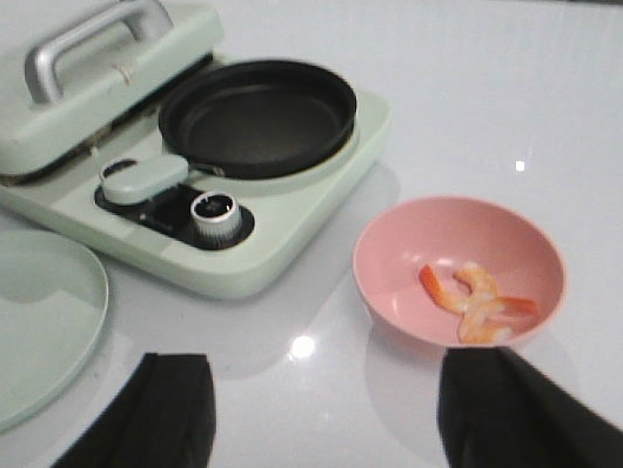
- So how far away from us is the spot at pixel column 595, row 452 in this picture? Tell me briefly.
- About 0.073m.
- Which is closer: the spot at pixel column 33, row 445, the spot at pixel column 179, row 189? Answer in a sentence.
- Pretty sure it's the spot at pixel column 33, row 445.
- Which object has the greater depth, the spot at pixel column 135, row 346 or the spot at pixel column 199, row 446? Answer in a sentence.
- The spot at pixel column 135, row 346 is further.
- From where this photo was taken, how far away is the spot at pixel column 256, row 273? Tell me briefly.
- Around 0.376m.
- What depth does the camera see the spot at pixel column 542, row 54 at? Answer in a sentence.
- I'd estimate 0.674m.
